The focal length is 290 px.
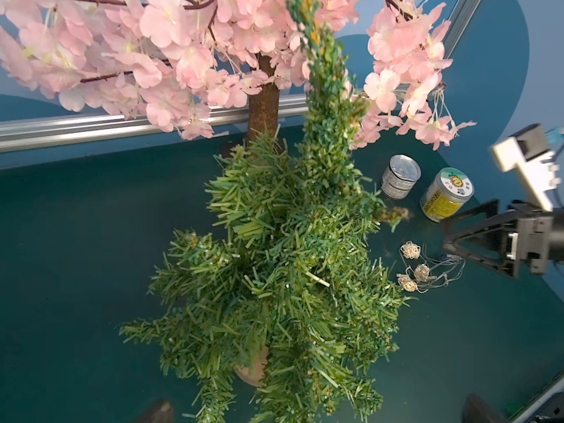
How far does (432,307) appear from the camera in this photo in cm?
50.4

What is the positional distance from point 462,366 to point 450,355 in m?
0.026

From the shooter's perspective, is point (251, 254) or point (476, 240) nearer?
point (251, 254)

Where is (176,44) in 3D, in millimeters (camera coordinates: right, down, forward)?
(-85, -128, 263)

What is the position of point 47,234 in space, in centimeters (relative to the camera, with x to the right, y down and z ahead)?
(-36.2, 3.7, 50.0)

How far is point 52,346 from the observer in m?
0.414

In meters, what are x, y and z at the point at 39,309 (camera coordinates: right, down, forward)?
(-0.335, 0.129, 0.438)

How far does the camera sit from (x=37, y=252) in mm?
482

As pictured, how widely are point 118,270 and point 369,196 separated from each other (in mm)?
458

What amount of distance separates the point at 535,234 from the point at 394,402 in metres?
0.306

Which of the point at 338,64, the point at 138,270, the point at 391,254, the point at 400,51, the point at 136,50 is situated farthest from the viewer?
the point at 391,254

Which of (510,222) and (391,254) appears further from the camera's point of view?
(391,254)

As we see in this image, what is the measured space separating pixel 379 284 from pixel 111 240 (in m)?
0.452

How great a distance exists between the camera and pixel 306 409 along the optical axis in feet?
0.593

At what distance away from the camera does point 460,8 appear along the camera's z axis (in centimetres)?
65.6

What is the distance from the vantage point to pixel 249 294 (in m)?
0.199

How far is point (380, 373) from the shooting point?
0.432 meters

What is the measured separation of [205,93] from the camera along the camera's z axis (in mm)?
300

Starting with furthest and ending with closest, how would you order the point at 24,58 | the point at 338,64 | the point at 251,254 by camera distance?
the point at 24,58
the point at 251,254
the point at 338,64

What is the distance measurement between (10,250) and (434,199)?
75.7cm

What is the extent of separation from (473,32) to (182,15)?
72.4 centimetres

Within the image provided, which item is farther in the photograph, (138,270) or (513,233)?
(138,270)

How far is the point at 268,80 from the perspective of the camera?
16.34 inches
